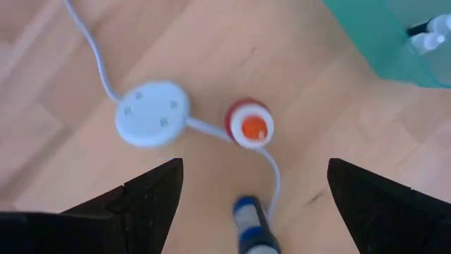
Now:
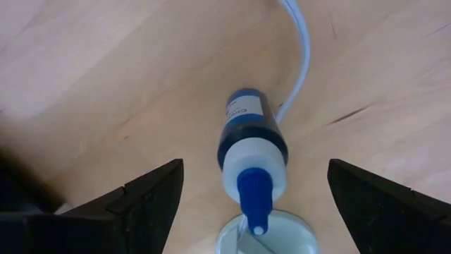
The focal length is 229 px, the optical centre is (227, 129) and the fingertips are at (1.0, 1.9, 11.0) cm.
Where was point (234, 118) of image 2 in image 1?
[242, 231]
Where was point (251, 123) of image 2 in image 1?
[255, 235]
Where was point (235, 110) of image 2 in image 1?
[242, 221]
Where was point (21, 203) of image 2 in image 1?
out of view
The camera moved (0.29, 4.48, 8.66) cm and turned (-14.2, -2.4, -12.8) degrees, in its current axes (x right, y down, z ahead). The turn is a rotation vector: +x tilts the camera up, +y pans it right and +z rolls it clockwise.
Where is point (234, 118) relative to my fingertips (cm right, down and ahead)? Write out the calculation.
In image 1: (242, 231)
Lens distortion: small
Without the rotation = (242, 231) rotated by (14.2, 2.4, 12.8) degrees = (235, 171)
Shift in y = 171 − 118 = 53 px
Pixels from centre = 171 − 129 = 42 px
Depth = (focal length × move down − pixels from centre × move ahead) / shift = (229 × 4.48 − 42 × 8.66) / 53 = (1025.92 − 363.72) / 53 = 662.2 / 53 = 12.5 cm
Right of the camera = (x − centre x) × depth / focal length = (234 − 227) × 12.5 / 229 = 0.4 cm
Down from the camera = (y − centre y) × depth / focal length = (118 − 129) × 12.5 / 229 = -0.6 cm
Offset = (right, down, depth) − fingertips = (0.4, -0.6, 12.5) − (1.0, 1.9, 11.0) = (-0.6, -2.5, 1.5) cm
Is that point where the fingertips would close? no
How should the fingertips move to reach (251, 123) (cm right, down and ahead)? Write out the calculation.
In image 1: (255, 235)
Lens distortion: small
Without the rotation = (255, 235) rotated by (14.2, 2.4, 12.8) degrees = (246, 177)
Shift in y = 177 − 123 = 54 px
Pixels from centre = 177 − 129 = 48 px
Depth = (focal length × move down − pixels from centre × move ahead) / shift = (229 × 4.48 − 48 × 8.66) / 54 = (1025.92 − 415.68) / 54 = 610.24 / 54 = 11.3 cm
Right of the camera = (x − centre x) × depth / focal length = (251 − 227) × 11.3 / 229 = 1.2 cm
Down from the camera = (y − centre y) × depth / focal length = (123 − 129) × 11.3 / 229 = -0.3 cm
Offset = (right, down, depth) − fingertips = (1.2, -0.3, 11.3) − (1.0, 1.9, 11.0) = (0.2, -2.2, 0.3) cm
Is that point where the fingertips would close? no
